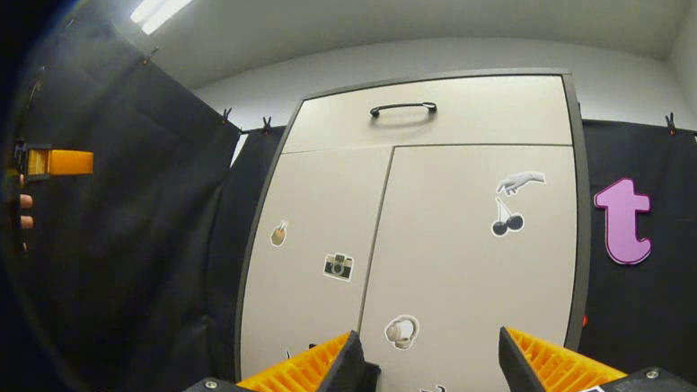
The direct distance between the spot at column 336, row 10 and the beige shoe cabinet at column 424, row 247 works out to 79.9 in.
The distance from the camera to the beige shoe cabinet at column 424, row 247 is 11.9 in.
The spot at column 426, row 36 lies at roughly 69.7 in from the camera.
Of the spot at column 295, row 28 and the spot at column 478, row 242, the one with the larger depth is the spot at column 295, row 28.
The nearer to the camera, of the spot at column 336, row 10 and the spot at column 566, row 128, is the spot at column 566, row 128.
